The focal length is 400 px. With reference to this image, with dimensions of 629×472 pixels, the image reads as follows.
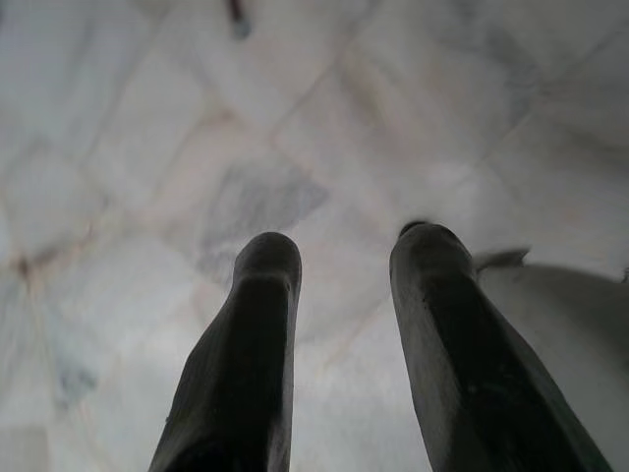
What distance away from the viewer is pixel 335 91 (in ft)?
1.898

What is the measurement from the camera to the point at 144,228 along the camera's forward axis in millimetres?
638

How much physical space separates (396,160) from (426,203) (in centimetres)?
7.4

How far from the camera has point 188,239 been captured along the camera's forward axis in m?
0.628

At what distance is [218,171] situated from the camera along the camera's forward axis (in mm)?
611

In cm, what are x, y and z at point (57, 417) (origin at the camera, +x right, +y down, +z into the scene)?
(-44.9, 31.5, 69.3)

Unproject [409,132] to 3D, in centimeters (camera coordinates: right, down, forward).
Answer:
(13.1, -14.7, 56.9)

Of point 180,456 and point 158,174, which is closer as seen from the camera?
point 180,456

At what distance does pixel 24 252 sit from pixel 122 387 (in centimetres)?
28.5

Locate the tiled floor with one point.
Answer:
(147, 127)

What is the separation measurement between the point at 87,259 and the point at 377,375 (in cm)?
50.4

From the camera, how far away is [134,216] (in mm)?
640

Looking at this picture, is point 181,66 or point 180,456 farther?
point 181,66

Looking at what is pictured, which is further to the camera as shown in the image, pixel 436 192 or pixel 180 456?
pixel 436 192

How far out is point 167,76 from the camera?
0.613 metres

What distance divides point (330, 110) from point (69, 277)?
50.9 cm

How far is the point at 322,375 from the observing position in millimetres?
620

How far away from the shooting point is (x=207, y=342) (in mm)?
66
